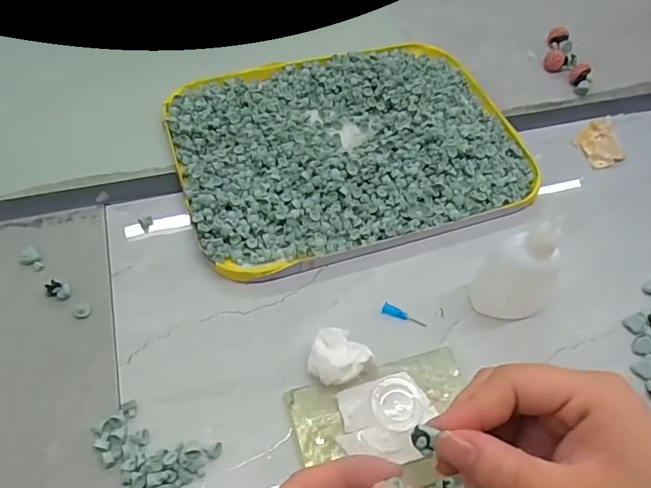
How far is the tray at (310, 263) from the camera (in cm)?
40.2
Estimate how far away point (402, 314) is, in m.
0.324
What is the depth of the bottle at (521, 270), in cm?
30.6
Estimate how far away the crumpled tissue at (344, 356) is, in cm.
29.6
